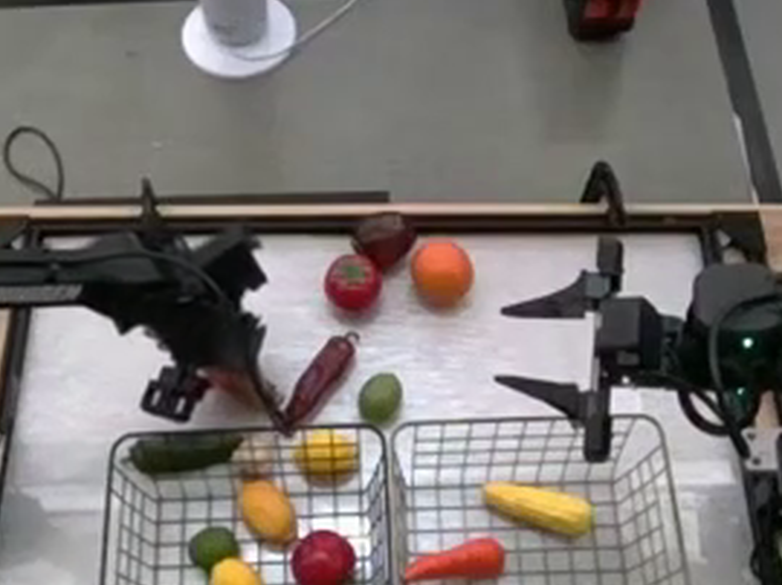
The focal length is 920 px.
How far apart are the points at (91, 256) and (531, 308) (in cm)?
38.5
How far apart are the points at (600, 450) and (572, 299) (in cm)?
13.0
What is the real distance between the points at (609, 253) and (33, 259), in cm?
47.6
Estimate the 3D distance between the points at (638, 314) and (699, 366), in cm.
8.1
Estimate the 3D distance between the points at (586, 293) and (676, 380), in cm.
10.0
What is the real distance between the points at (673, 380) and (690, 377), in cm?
1.3
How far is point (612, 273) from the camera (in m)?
0.75
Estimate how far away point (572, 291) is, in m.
0.76
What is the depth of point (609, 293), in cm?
76.9
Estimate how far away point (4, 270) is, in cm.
74.4
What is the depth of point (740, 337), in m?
0.65
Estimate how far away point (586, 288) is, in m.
0.76
